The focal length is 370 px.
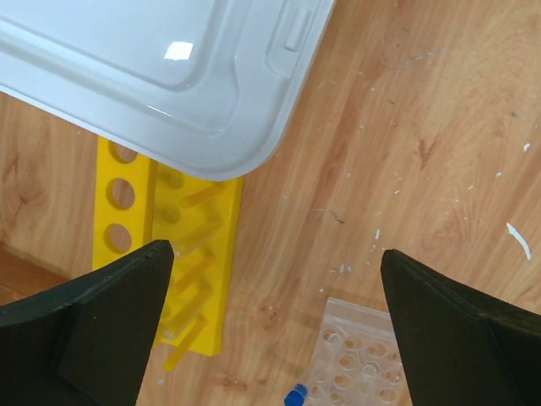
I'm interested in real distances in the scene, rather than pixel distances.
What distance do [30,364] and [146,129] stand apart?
121 millimetres

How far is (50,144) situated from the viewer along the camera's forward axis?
0.35 metres

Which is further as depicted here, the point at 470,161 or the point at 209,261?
the point at 209,261

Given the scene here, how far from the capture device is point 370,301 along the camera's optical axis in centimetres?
31.2

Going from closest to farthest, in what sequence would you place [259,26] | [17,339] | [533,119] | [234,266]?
[17,339]
[259,26]
[533,119]
[234,266]

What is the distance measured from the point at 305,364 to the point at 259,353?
0.149 feet

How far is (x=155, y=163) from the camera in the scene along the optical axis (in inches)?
9.52

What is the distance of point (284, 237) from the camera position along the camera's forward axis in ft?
1.05

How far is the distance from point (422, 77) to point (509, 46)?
0.198 ft

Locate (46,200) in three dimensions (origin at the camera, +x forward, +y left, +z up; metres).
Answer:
(0.369, 0.226, 0.002)

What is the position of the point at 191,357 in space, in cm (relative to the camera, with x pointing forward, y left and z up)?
(36.7, 8.0, -15.6)

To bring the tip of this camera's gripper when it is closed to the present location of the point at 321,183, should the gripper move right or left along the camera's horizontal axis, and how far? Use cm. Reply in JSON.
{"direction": "right", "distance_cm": 4.0}

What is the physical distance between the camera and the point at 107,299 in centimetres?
9.6

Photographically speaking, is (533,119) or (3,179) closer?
(533,119)

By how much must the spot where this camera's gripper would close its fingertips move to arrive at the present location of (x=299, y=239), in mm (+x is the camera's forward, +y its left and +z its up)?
(167, -23, -12)

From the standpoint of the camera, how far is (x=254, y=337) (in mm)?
346

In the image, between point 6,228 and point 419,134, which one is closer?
point 419,134

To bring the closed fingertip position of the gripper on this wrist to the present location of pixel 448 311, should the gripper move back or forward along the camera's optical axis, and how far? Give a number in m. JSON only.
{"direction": "back", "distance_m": 0.060}

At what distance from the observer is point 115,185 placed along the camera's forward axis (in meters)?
0.25

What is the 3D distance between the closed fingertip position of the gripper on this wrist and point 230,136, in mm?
55

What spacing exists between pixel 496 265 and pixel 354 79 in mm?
184

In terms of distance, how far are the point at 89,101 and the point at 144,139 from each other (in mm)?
31

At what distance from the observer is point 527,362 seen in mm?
61

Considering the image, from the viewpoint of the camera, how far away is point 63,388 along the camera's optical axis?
0.08m

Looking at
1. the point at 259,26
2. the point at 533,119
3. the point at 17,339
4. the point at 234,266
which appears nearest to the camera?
the point at 17,339

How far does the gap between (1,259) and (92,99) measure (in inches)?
12.05

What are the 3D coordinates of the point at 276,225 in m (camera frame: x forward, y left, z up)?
(0.319, -0.006, -0.020)
